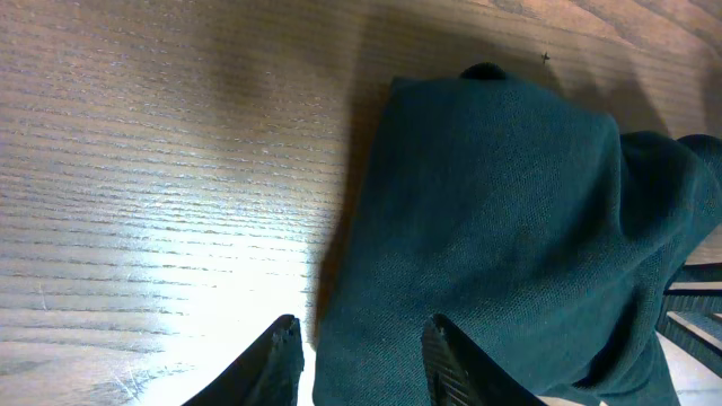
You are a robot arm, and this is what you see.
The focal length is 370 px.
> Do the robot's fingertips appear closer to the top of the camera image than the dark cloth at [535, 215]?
no
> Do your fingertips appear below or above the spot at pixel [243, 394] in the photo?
above
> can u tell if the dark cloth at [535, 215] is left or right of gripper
right
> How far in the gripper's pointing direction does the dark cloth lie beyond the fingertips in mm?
52 millimeters
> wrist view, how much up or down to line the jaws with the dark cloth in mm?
up 7 millimeters
